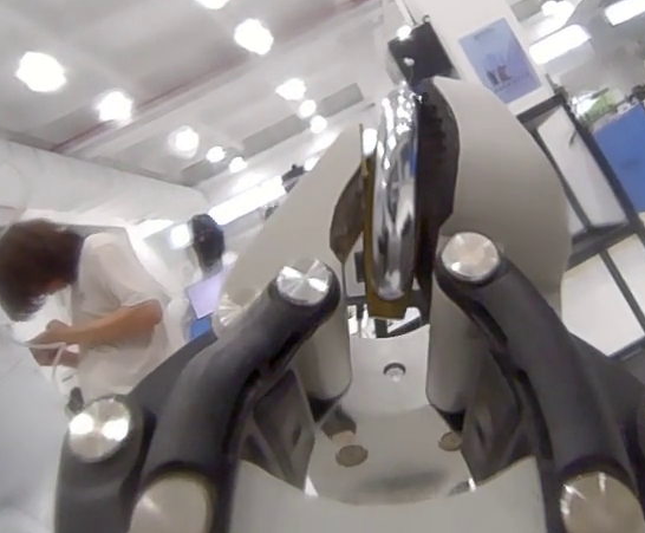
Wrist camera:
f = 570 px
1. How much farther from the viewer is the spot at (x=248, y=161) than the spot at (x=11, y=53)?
approximately 8.0 feet
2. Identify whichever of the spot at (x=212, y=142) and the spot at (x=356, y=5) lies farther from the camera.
the spot at (x=212, y=142)
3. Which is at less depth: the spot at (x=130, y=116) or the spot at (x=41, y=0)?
the spot at (x=41, y=0)
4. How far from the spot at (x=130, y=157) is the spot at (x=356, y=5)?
approximately 11.2 feet
